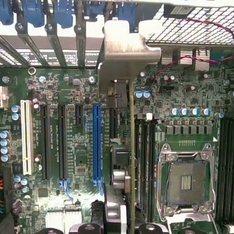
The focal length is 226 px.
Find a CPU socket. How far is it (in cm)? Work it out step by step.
Location: (187, 180)
Edge pixels: (185, 151), (185, 220)
Size in the image = 220 - 151 = 69 px
True size ≈ 8.8 cm
Depth = focal length * true size / size in the image = 226 * 8.8 / 69 = 28.8 cm
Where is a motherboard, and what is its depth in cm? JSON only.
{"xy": [77, 102], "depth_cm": 27.0}
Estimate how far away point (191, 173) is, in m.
0.29
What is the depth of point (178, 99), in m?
0.28
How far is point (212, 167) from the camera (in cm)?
29.2
